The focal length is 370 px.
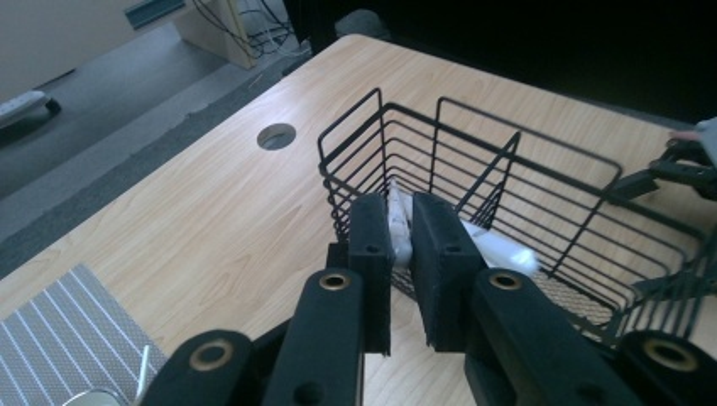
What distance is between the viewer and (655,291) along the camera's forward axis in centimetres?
27.4

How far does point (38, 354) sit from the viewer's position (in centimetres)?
31.1

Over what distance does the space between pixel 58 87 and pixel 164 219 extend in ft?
6.30

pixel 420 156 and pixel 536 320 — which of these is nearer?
pixel 536 320

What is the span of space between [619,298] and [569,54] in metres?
1.02

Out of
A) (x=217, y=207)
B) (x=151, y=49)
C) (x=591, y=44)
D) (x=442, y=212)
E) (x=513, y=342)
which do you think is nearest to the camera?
(x=513, y=342)

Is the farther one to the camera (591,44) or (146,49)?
(146,49)

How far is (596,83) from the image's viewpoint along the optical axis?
1095mm

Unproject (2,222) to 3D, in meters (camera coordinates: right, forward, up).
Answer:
(-1.200, 1.227, -0.065)

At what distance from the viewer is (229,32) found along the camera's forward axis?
155.8 centimetres

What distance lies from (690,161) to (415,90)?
0.30 metres

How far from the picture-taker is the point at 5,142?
1507 mm

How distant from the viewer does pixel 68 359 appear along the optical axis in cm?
30.6

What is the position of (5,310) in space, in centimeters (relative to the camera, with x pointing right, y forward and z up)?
(-33.0, 34.2, -10.0)

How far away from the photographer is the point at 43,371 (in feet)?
0.99

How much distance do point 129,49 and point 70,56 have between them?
0.86m

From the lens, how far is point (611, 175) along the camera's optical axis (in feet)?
1.22

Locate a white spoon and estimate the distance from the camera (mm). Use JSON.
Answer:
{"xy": [498, 247], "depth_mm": 92}
